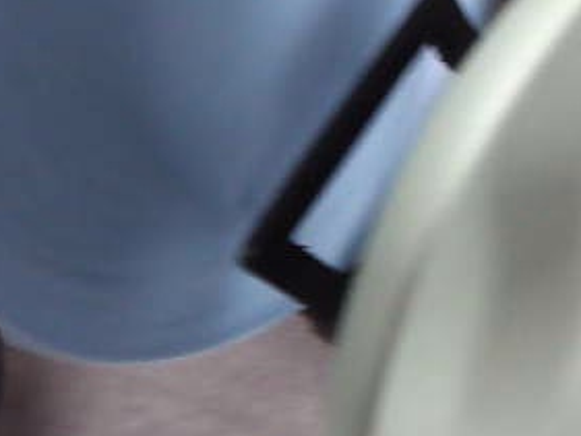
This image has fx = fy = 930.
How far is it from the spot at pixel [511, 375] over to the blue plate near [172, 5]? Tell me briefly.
About 14.1 cm, straight-line.
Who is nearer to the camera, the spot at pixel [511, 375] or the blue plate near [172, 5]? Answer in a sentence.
The spot at pixel [511, 375] is nearer the lens.
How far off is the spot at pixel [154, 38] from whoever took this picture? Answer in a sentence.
The camera is 26.8 cm from the spot at pixel [154, 38].
